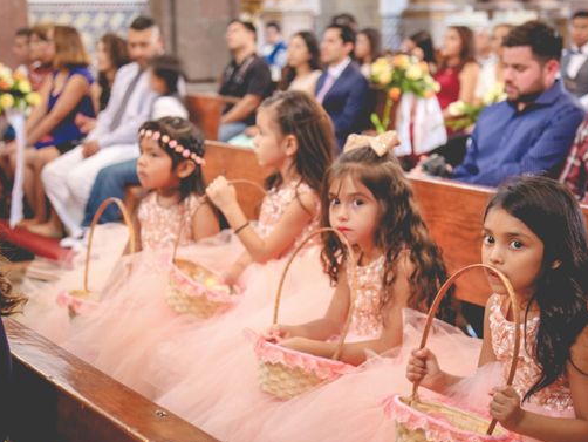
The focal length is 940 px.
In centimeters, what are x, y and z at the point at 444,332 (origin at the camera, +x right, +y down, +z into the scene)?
(46, 34, 282)

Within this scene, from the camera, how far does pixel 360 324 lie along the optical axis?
2939 millimetres

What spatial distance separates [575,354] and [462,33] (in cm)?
659

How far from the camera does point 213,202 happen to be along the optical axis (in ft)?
11.8

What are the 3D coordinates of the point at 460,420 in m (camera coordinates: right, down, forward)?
(0.41, 0.48, 2.26)

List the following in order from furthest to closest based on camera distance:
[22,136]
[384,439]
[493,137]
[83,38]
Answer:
[83,38]
[22,136]
[493,137]
[384,439]

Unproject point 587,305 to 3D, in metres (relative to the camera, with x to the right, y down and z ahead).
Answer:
(0.70, 0.20, 2.20)

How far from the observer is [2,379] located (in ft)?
6.32

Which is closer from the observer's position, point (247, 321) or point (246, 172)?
point (247, 321)

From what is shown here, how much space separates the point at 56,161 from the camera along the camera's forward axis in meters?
6.49

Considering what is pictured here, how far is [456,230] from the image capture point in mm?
3833

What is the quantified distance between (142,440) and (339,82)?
17.1ft

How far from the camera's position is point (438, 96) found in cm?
844

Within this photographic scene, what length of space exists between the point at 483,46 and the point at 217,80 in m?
3.72

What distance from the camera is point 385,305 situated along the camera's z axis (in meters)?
2.84

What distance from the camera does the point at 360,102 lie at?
264 inches

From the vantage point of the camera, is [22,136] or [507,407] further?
[22,136]

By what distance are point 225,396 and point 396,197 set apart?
81 centimetres

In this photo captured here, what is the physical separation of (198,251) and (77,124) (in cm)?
347

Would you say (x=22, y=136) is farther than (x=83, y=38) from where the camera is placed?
No

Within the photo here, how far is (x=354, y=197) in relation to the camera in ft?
9.48

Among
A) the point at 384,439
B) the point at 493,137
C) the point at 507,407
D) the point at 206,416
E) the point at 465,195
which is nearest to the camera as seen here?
the point at 507,407

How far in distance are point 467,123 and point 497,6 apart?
40.8 feet
